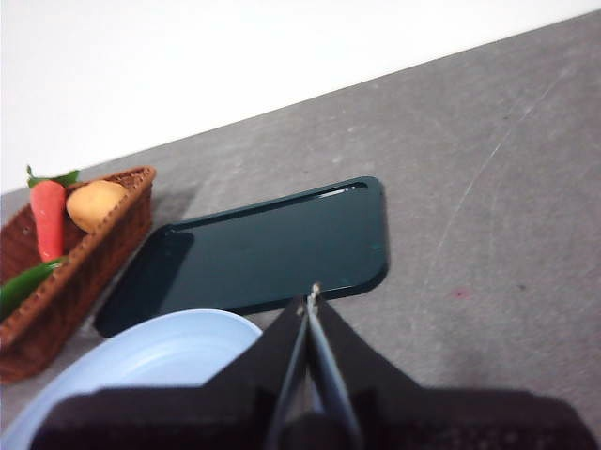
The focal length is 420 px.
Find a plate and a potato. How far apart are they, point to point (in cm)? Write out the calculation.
Plate: pixel (178, 349), depth ≈ 31.8 cm
Potato: pixel (95, 199), depth ≈ 47.5 cm
Offset across the image ≈ 18.6 cm
Depth offset = 47.5 − 31.8 = 15.7 cm
Straight-line distance = √(offset across the image² + depth offset²) = √(18.6² + 15.7²) = 24.3 cm
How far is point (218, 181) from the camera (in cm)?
57.0
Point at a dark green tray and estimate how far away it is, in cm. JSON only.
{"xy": [242, 260], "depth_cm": 38.6}
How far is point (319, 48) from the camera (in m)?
0.689
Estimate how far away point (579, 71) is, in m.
0.481
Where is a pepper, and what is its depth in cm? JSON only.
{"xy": [20, 286], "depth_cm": 41.5}
